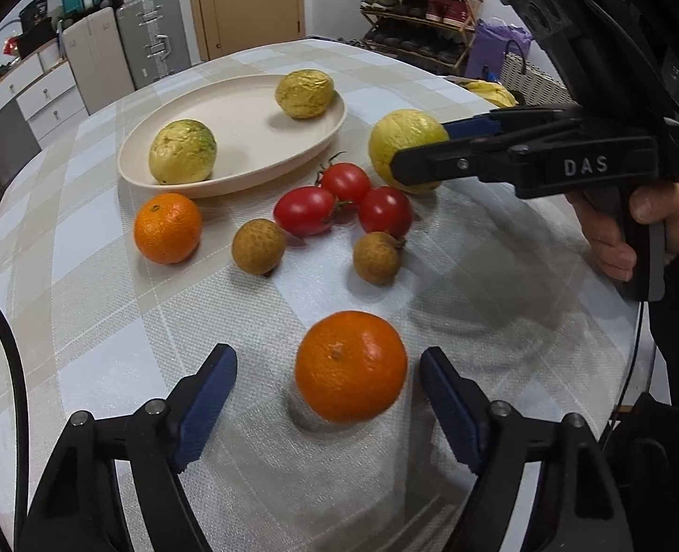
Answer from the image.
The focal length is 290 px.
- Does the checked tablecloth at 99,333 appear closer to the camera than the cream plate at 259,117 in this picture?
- Yes
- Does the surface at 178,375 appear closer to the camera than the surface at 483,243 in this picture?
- Yes
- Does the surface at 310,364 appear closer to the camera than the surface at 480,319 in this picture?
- Yes
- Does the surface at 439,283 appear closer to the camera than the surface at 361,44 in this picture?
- Yes
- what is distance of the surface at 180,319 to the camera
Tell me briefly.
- Around 12.9 centimeters.
